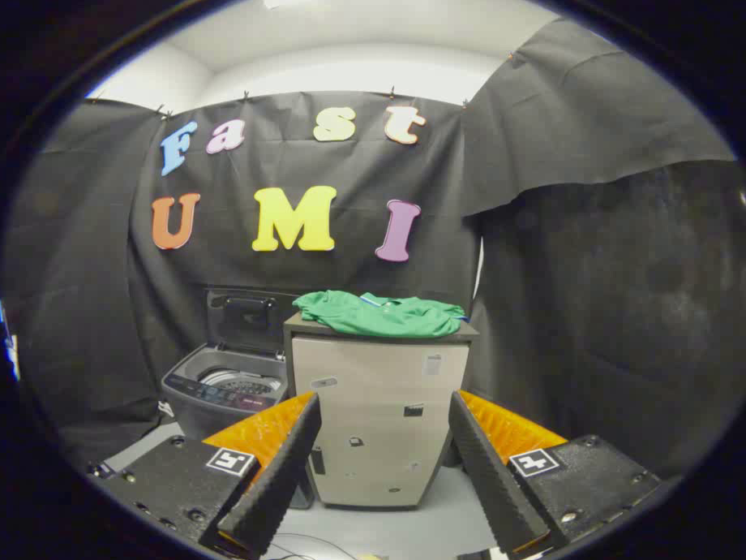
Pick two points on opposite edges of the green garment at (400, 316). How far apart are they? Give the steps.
Real span ≈ 34.0 cm
Edges: (300, 308), (459, 322)
Apparent span = sqrt((459 - 300)^2 + (322 - 308)^2) = 160 px
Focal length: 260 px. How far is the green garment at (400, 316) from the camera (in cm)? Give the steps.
Depth = focal length * real span / apparent span = 260 * 34.0 / 160 = 55.2 cm
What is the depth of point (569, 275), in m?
0.575
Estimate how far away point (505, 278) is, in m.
0.898
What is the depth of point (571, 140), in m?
0.420
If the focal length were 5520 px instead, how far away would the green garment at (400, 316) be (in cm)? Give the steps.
Depth = focal length * real span / apparent span = 5520 * 34.0 / 160 = 1173.0 cm
